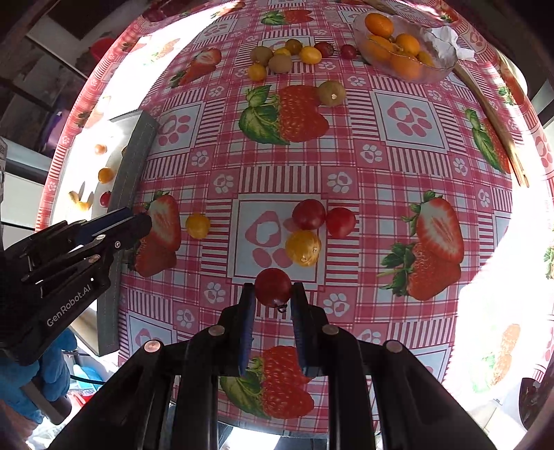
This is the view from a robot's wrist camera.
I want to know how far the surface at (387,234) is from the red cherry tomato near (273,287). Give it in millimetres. Somewhere around 98 mm.
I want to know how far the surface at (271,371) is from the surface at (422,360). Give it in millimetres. Somewhere around 130 mm.
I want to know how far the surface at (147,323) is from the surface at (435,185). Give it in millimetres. Somewhere around 303 mm.
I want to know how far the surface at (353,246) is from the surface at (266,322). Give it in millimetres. Somewhere around 88 mm.
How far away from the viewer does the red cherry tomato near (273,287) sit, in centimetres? 11.3 cm, roughly.
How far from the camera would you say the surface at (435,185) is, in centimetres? Its depth is about 13.9 cm.
